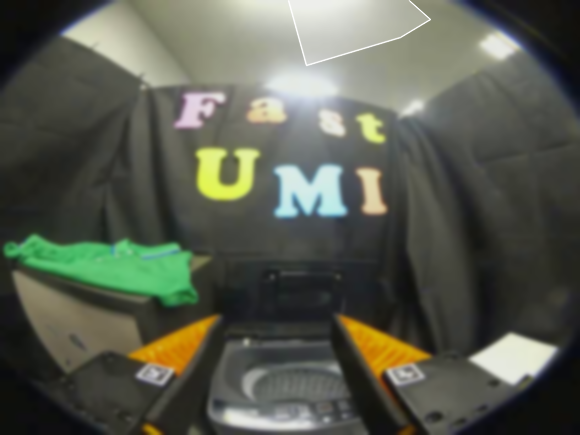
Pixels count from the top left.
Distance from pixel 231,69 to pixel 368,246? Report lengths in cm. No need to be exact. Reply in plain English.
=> Estimated: 284 cm.
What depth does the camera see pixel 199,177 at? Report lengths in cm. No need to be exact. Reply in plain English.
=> It's about 105 cm away.
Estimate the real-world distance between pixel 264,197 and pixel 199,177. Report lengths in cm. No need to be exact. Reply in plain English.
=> Approximately 36 cm.
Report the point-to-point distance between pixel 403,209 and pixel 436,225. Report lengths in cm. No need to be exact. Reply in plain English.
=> ~25 cm
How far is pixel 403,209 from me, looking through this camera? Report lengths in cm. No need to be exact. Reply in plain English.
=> Maybe 117 cm.
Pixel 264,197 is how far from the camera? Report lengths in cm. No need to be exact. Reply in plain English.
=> About 109 cm.
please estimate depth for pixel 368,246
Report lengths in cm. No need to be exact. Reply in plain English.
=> Its depth is about 115 cm.
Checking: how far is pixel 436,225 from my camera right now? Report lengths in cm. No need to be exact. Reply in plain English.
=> Looks like 96 cm.
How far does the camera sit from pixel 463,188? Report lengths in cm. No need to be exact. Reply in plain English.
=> Depth: 85 cm.
